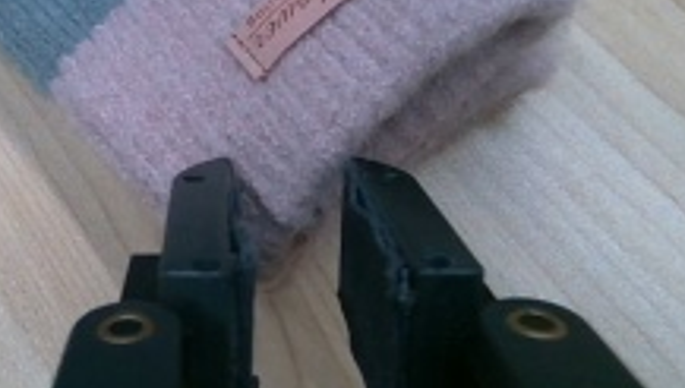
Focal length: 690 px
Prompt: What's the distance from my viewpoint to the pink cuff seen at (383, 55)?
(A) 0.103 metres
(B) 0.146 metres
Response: A

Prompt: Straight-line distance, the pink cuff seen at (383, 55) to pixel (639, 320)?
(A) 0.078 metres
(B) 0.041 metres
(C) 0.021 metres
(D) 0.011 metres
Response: A

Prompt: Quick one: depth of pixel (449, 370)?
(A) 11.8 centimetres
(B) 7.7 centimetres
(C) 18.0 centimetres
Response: B

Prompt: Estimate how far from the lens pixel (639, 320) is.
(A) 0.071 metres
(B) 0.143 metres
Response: B

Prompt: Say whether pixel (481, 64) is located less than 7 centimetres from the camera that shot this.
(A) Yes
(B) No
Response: B

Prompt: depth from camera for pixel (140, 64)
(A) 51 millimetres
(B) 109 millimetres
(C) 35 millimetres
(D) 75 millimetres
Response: B

